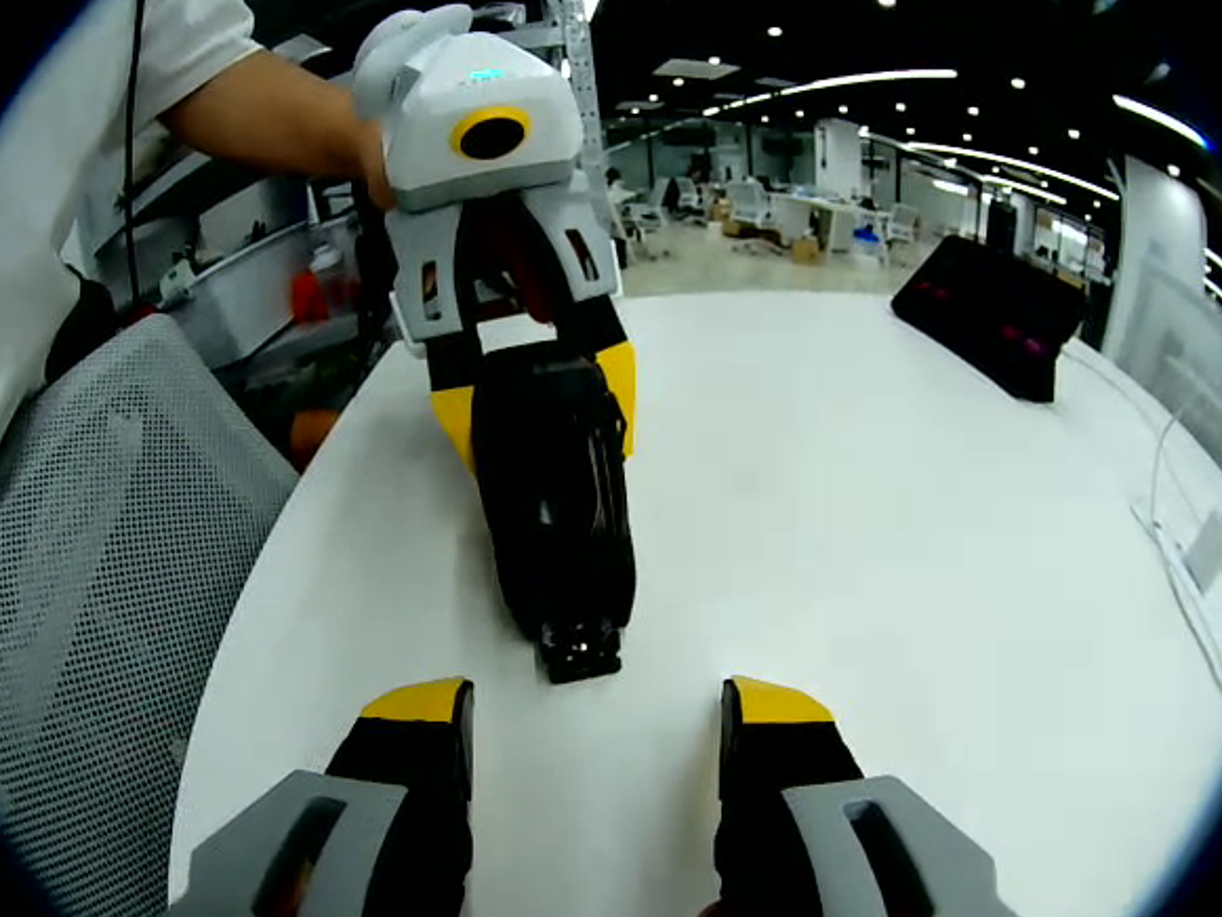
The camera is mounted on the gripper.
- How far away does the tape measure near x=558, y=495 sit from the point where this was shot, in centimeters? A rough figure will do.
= 13
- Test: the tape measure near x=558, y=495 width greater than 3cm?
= yes
